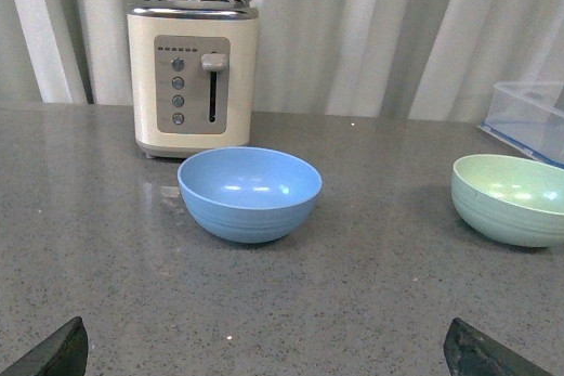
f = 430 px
Q: Is the blue bowl at (193, 74) to the gripper's left or to its right?
A: left
